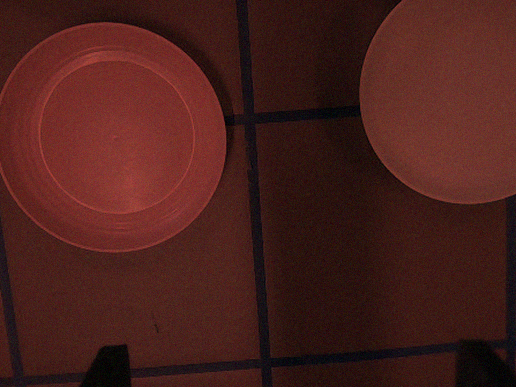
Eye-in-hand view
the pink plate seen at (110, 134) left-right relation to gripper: Left
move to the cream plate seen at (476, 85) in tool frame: Right by 19.1 cm; up by 9.0 cm; forward by 33.6 cm
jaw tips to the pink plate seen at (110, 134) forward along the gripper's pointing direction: 33.7 cm
